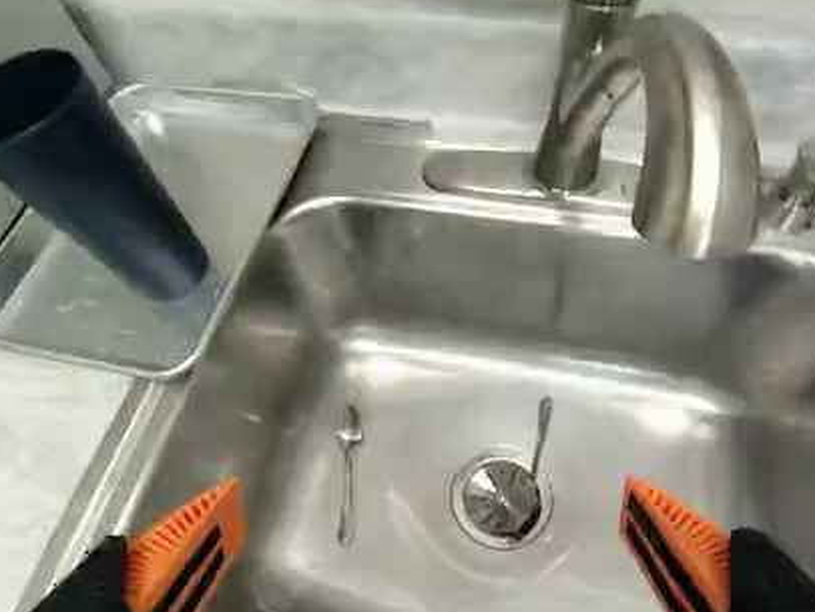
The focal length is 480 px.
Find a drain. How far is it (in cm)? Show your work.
Location: (500, 502)
Edge pixels: (462, 472), (536, 533)
Size in the image = √((536 - 462)² + (533 - 472)²) = 96 px
Actual size ≈ 10.6 cm
Distance = focal length · actual size / size in the image = 480 · 10.6 / 96 = 53.0 cm
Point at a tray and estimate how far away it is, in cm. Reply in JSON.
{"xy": [223, 149], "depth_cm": 50.5}
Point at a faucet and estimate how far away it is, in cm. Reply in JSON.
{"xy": [701, 201], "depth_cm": 19.5}
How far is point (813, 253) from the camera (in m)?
0.40
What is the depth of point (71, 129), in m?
0.28
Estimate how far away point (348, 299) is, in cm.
57.1
